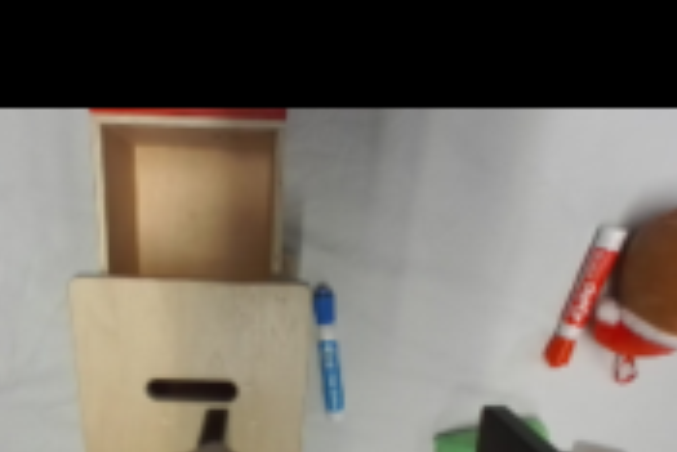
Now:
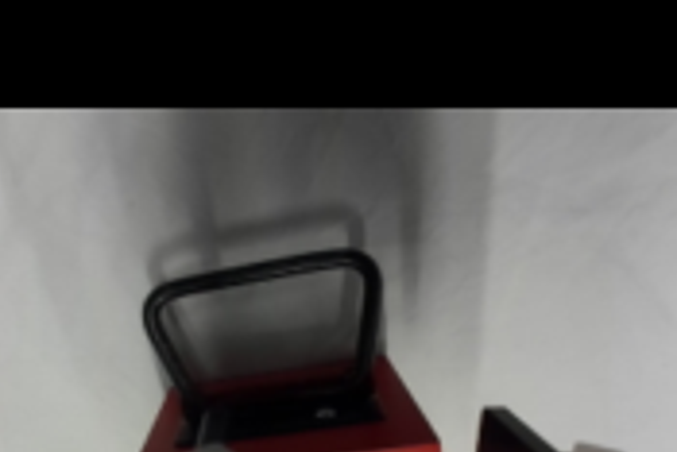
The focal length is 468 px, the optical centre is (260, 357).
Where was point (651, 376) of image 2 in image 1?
[450, 187]
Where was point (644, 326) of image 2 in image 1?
[445, 145]
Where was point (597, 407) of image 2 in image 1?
[415, 206]
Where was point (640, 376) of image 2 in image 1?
[443, 186]
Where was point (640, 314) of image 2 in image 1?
[443, 135]
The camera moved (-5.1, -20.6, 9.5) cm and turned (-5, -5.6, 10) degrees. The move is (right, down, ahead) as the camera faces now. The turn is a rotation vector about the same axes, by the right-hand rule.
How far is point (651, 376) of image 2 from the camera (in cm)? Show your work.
Same point in image 1: (450, 187)
Lens distortion: small
Without the rotation = (450, 187) rotated by (5, 5.6, -10) degrees = (475, 93)
Parallax in y = 93 − 376 = -283 px
Pixels from centre = 93 − 357 = -264 px
Depth = (focal length × move down − pixels from centre × move ahead) ÷ parallax = (468 × (-20.6) − (-264) × 9.5) ÷ (-283) = (-9640.8 − (-2508)) ÷ (-283) = -7132.8 ÷ (-283) = 25.2 cm
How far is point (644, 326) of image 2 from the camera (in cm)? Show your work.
Same point in image 1: (445, 145)
Lens distortion: small
Without the rotation = (445, 145) rotated by (5, 5.6, -10) degrees = (463, 47)
Parallax in y = 47 − 326 = -279 px
Pixels from centre = 47 − 357 = -310 px
Depth = (focal length × move down − pixels from centre × move ahead) ÷ parallax = (468 × (-20.6) − (-310) × 9.5) ÷ (-279) = (-9640.8 − (-2945)) ÷ (-279) = -6695.8 ÷ (-279) = 24.0 cm
